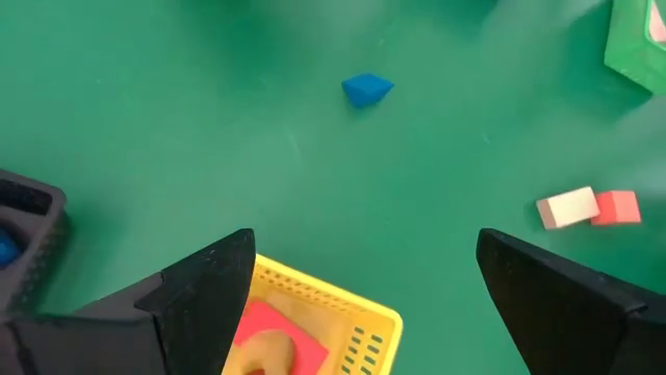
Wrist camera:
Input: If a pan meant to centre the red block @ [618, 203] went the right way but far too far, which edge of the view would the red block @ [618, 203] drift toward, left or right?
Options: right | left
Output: left
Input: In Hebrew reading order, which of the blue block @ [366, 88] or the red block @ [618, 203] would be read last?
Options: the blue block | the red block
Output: the blue block
